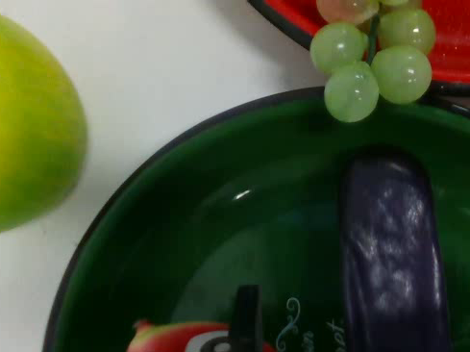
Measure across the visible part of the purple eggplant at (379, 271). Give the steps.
True size ≈ 3.5 cm
Edges: (342, 274), (442, 267)
Apparent size = √((442 − 342)² + (274 − 267)²) = 100 px
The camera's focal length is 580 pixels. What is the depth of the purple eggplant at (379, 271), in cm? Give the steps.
Depth = focal length × true size / apparent size = 580 × 3.5 / 100 = 20.3 cm
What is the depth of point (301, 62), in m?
0.24
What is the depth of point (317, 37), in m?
0.20
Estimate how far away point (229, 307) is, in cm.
23.3
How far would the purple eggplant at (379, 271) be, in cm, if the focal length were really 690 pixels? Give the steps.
Depth = focal length × true size / apparent size = 690 × 3.5 / 100 = 24.1 cm
